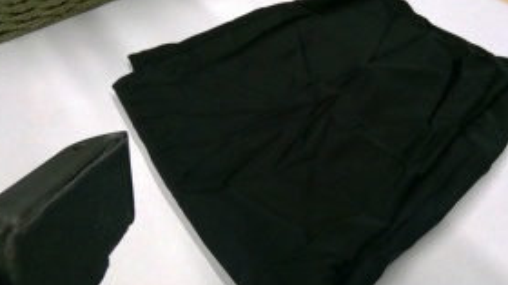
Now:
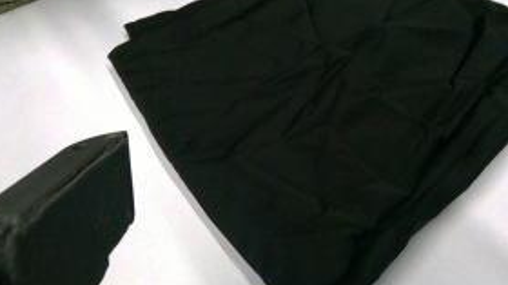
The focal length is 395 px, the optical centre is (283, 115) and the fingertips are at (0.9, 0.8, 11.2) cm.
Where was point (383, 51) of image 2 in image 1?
[368, 90]
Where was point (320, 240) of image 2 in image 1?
[305, 269]
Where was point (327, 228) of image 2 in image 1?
[311, 257]
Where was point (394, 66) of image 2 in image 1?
[377, 105]
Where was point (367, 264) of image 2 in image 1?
out of view
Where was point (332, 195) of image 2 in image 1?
[317, 226]
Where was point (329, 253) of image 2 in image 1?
[312, 281]
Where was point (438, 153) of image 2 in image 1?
[414, 188]
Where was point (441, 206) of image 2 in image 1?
[416, 237]
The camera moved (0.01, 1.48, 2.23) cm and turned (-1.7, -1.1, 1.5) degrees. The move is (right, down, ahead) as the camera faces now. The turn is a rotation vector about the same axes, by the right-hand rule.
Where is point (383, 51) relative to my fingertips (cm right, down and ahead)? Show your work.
In image 1: (368, 90)
Lens distortion: small
Corrected for the turn = (368, 90) rotated by (1.7, 1.1, -1.5) degrees = (375, 76)
Shift in y = 76 - 51 = 25 px
Pixels from centre = 76 - 115 = -39 px
Depth = (focal length × move down - pixels from centre × move ahead) / shift = (395 × 1.48 - (-39) × 2.23) / 25 = (584.6 - (-86.97)) / 25 = 671.57 / 25 = 26.9 cm
Right of the camera = (x - centre x) × depth / focal length = (383 - 283) × 26.9 / 395 = 6.8 cm
Down from the camera = (y - centre y) × depth / focal length = (51 - 115) × 26.9 / 395 = -4.4 cm
Offset = (right, down, depth) - fingertips = (6.8, -4.4, 26.9) - (0.9, 0.8, 11.2) = (5.9, -5.2, 15.7) cm
Is that point where the fingertips would close? no
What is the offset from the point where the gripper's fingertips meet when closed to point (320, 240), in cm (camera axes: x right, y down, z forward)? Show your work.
In image 1: (305, 269)
Lens distortion: small
Corrected for the turn = (305, 269) rotated by (1.7, 1.1, -1.5) degrees = (316, 255)
Shift in y = 255 - 240 = 15 px
Pixels from centre = 255 - 115 = 140 px
Depth = (focal length × move down - pixels from centre × move ahead) / shift = (395 × 1.48 - 140 × 2.23) / 15 = (584.6 - 312.2) / 15 = 272.4 / 15 = 18.2 cm
Right of the camera = (x - centre x) × depth / focal length = (320 - 283) × 18.2 / 395 = 1.7 cm
Down from the camera = (y - centre y) × depth / focal length = (240 - 115) × 18.2 / 395 = 5.8 cm
Offset = (right, down, depth) - fingertips = (1.7, 5.8, 18.2) - (0.9, 0.8, 11.2) = (0.8, 5.0, 7.0) cm
Is that point where the fingertips would close? no
